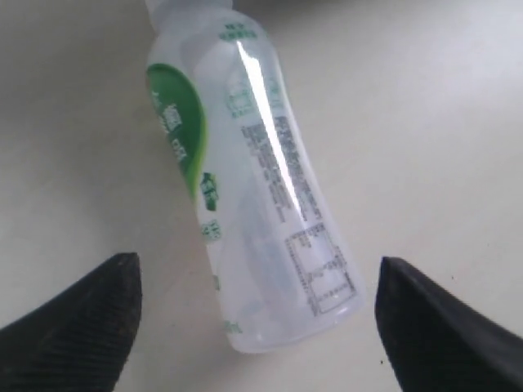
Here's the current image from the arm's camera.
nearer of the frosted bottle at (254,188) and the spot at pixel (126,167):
the frosted bottle at (254,188)
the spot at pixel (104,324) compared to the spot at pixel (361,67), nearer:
the spot at pixel (104,324)
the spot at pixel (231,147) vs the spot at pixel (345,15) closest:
the spot at pixel (231,147)
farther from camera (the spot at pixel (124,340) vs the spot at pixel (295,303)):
the spot at pixel (295,303)
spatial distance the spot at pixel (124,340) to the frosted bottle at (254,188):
7.3 cm
